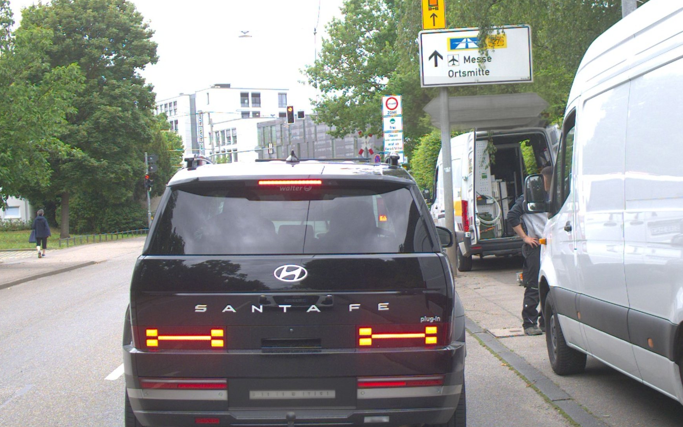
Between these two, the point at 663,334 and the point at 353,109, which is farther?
the point at 353,109

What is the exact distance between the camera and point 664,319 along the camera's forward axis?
7355mm

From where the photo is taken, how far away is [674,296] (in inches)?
277

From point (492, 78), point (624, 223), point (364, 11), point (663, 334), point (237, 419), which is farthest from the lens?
point (364, 11)

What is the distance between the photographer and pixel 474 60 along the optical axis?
78.8 feet

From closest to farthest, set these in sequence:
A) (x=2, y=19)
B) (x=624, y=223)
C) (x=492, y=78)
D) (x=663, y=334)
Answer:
(x=663, y=334)
(x=624, y=223)
(x=492, y=78)
(x=2, y=19)

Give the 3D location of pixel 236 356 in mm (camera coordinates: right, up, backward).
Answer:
(-520, -707, -6655)

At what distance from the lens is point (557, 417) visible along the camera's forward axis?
926cm

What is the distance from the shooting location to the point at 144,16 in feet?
204

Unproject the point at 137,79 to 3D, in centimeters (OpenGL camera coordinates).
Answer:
(-929, 606, -6085)

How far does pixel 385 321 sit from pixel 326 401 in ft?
1.66

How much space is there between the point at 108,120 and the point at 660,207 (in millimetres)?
53642

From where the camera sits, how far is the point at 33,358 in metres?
13.1

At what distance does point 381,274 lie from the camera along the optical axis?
6.65 metres

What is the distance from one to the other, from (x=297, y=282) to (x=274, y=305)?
171 millimetres

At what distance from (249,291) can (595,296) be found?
11.2 ft

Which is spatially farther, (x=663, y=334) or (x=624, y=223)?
(x=624, y=223)

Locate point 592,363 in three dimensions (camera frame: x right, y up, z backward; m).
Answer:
(1.97, -1.17, -10.52)

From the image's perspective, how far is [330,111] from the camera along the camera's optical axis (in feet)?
212

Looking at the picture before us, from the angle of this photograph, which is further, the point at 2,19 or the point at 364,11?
the point at 364,11

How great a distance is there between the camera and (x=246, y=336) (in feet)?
21.7

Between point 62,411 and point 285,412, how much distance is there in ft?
11.5

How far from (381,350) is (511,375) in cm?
511
